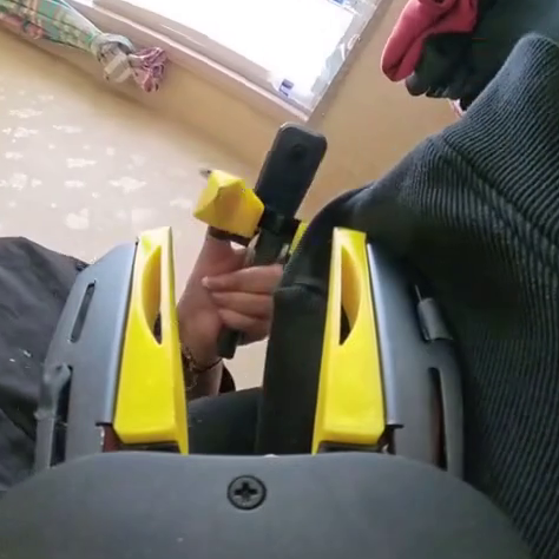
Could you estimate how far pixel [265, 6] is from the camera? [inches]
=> 44.6
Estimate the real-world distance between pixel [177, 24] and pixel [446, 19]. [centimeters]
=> 142.7
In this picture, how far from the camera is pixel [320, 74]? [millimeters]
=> 1220
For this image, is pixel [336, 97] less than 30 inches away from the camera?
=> nope
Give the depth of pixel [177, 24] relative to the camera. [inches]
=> 47.9
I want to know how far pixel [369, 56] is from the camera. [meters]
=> 1.087
